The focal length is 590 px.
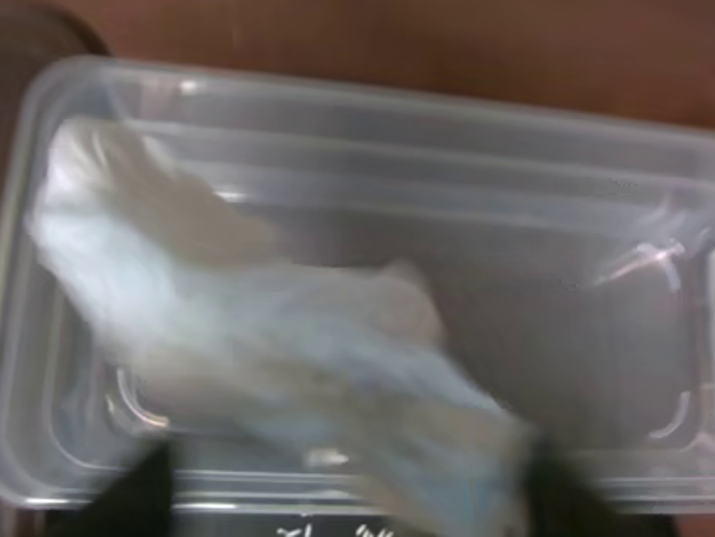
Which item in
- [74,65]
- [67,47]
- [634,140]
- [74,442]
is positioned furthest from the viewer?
[67,47]

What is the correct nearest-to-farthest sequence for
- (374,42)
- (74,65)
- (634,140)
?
(74,65), (634,140), (374,42)

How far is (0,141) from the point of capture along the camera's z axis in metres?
0.267

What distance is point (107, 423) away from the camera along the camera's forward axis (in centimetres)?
25.0

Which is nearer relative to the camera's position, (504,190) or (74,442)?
(74,442)

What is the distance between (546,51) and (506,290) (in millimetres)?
145

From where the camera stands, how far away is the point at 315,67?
0.307 metres

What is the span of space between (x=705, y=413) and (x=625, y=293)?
0.236 feet

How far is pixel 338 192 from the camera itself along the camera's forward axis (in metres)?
0.287

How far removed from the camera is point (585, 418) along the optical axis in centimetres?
29.6

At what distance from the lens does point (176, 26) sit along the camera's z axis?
29.7 cm

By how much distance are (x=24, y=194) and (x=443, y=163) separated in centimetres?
15.9

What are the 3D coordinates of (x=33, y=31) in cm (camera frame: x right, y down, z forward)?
(-15.9, -11.6, 28.1)

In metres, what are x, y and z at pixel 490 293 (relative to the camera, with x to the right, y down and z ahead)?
(0.067, 0.013, 0.300)

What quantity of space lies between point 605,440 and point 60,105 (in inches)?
11.08

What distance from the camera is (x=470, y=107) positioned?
0.203 metres

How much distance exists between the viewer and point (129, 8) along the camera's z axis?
0.293 metres

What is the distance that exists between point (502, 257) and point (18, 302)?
22.3 centimetres

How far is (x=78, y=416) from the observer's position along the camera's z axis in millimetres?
247

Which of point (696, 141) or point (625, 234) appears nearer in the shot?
point (696, 141)

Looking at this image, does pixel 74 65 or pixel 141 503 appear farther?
pixel 74 65

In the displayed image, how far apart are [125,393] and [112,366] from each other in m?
0.013

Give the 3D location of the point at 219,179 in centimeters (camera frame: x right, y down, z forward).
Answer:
(-6.4, -4.1, 27.0)
